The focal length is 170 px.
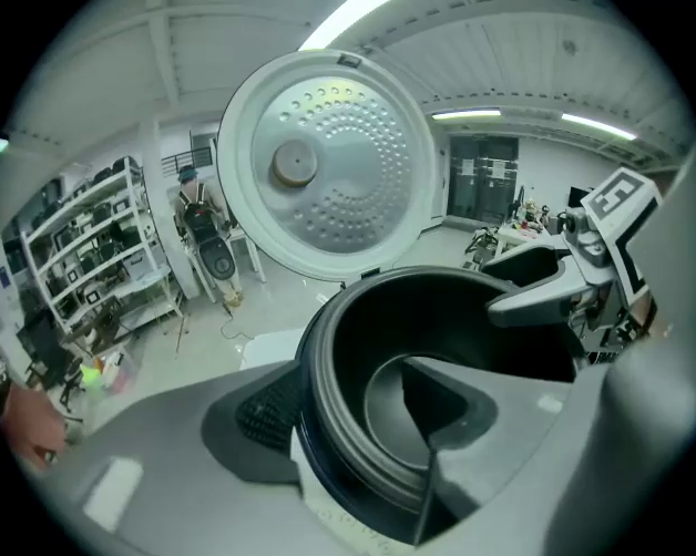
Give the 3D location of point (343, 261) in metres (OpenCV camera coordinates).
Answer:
(-0.006, -0.018, 0.191)

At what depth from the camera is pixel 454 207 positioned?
4266 millimetres

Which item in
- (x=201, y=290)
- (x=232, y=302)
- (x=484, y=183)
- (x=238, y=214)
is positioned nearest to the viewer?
(x=238, y=214)

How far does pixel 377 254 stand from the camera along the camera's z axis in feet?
0.703

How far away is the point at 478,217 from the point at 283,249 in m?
5.538

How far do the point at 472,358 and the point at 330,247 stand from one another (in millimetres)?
193

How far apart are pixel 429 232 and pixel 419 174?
14.201 feet

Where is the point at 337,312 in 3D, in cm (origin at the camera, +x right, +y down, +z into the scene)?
(-0.8, 2.6, 12.1)

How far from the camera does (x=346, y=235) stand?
191mm

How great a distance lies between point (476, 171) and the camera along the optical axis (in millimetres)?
3359

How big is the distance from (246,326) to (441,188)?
5.156 metres

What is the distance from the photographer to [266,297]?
6.221ft

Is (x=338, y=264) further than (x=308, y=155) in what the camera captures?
Yes

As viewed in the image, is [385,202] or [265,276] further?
[265,276]

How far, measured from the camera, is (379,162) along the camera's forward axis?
0.178m

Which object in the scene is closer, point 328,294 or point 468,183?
point 328,294

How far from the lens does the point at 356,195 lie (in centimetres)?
18.0

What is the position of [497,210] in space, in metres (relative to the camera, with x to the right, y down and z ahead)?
(3.963, -1.796, 3.398)

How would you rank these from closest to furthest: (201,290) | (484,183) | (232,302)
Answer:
1. (232,302)
2. (201,290)
3. (484,183)

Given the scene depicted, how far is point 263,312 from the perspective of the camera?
1.646m

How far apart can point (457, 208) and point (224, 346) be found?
19.370ft

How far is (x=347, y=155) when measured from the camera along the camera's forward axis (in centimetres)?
15.7

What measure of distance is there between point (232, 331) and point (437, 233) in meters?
4.468
